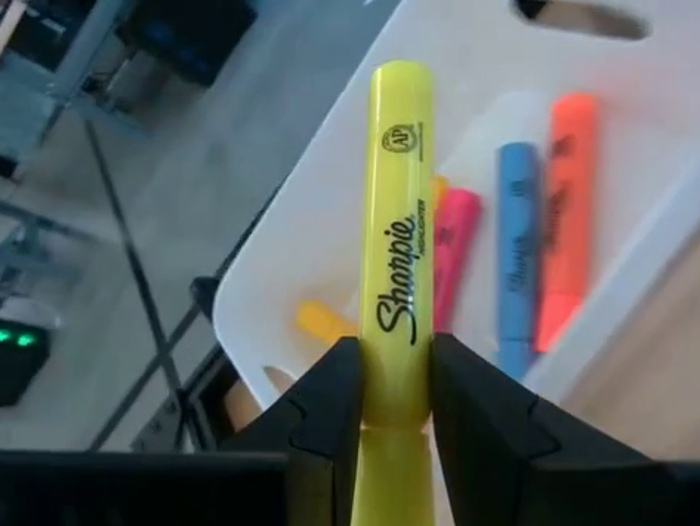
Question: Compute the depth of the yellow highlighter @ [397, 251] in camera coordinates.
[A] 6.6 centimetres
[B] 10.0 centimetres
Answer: [B]

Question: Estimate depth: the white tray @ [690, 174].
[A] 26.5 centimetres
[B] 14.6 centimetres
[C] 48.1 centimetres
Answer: [B]

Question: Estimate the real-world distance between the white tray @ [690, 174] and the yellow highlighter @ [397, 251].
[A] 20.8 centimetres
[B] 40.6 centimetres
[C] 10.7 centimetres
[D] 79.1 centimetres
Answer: [C]

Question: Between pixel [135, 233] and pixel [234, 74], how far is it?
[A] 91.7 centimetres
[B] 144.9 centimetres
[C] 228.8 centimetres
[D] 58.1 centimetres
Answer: [A]

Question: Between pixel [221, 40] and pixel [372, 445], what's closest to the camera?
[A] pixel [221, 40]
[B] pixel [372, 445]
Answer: [B]

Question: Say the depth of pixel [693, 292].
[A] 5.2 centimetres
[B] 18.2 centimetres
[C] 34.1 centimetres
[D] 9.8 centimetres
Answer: [B]

